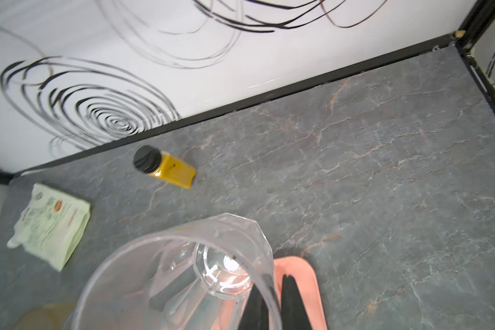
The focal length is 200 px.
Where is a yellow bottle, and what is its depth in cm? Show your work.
Pixel: (155, 162)
Opposite edges: (159, 178), (169, 154)
Apparent size = sqrt((169 - 159)^2 + (178 - 154)^2) = 26 px
Physical size: about 4.2 cm
Depth = focal length * physical size / apparent size = 200 * 4.2 / 26 = 32.3 cm
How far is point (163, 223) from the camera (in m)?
0.39
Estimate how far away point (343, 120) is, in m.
0.36
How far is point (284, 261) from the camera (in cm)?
31.3
